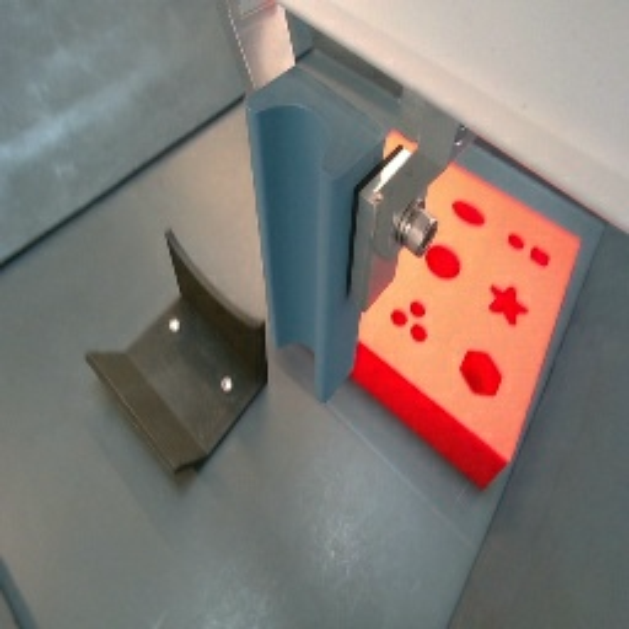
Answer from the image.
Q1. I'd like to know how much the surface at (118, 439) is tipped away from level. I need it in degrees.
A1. ~0 degrees

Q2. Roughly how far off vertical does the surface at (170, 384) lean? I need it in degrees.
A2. ~89 degrees

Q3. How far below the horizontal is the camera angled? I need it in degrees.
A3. ~53 degrees

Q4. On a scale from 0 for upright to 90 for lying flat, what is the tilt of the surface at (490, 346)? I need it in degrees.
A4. ~89 degrees

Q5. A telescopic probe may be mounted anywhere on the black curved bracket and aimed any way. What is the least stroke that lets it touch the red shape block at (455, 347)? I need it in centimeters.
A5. ~8.1 cm

